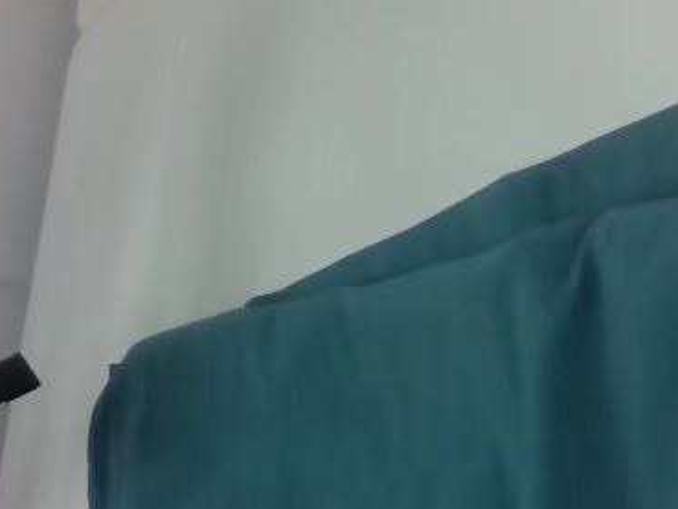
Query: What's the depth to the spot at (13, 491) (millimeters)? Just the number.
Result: 834
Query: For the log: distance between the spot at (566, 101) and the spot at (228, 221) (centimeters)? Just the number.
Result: 25.8
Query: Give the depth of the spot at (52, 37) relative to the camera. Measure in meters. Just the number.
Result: 0.990
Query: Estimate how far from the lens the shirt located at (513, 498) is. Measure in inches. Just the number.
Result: 11.8
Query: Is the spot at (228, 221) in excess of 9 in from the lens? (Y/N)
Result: Y
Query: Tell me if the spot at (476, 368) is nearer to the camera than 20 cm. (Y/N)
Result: N
